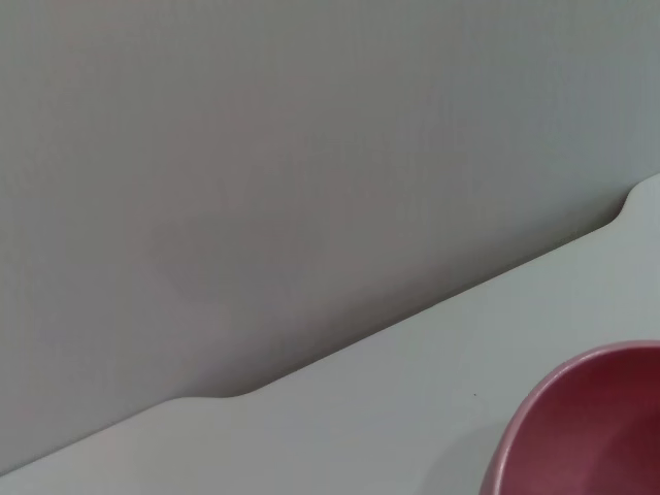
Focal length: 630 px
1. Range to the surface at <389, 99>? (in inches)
Roughly 14 in.
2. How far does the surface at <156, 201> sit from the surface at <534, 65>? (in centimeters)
About 25 cm apart.
